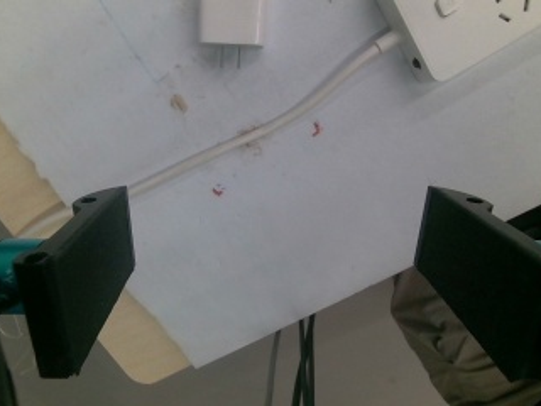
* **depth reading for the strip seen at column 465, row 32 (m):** 0.247
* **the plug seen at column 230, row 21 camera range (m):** 0.255
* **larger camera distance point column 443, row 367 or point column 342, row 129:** point column 443, row 367
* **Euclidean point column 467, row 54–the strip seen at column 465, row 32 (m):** 0.014
